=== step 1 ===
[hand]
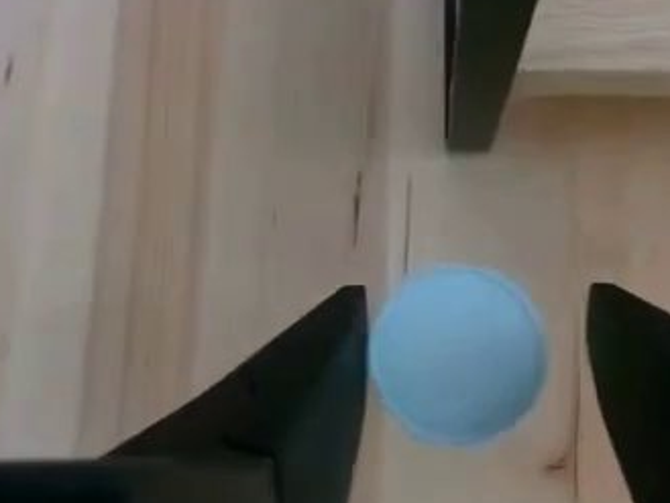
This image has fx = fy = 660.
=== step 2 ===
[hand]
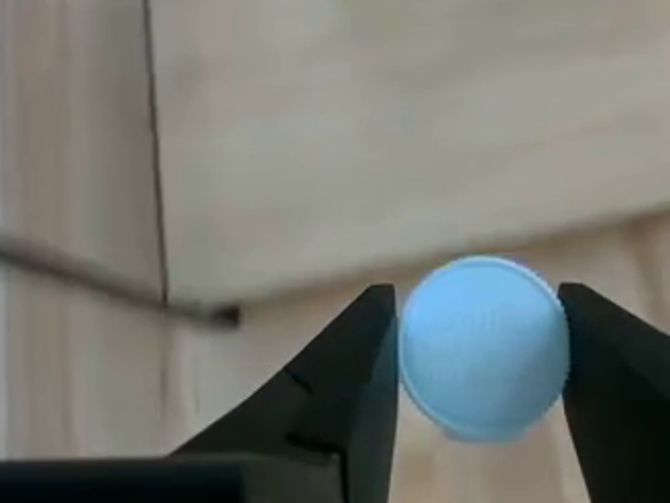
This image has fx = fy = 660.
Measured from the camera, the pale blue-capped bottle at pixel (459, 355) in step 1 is 3.7 in away.
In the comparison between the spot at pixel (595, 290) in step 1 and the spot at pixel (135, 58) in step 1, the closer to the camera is the spot at pixel (595, 290) in step 1.
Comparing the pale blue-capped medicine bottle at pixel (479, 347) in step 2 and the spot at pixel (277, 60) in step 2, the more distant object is the spot at pixel (277, 60) in step 2.
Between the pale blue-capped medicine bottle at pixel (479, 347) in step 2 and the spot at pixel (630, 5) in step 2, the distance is 7.1 in.
